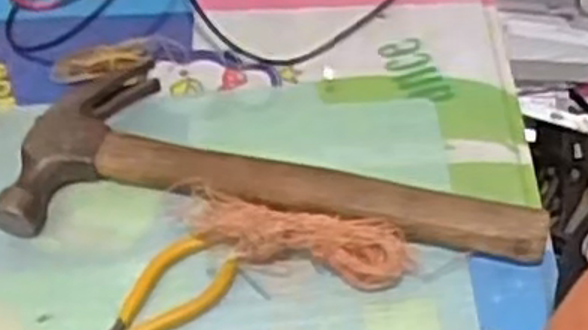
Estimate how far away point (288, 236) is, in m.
0.53
